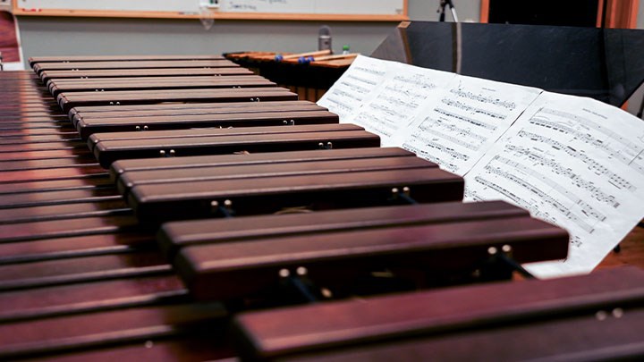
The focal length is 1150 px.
Which one's further back, the wooden bar at x=361, y=255 or the sheet music at x=465, y=121?
Answer:
the sheet music
For the log: distance between the sheet music at x=465, y=121 and the wooden bar at x=361, y=255? (in feet)
Answer:
2.3 feet
What length does the wooden bar at x=361, y=255 have? (in feet)
Answer:
1.3 feet
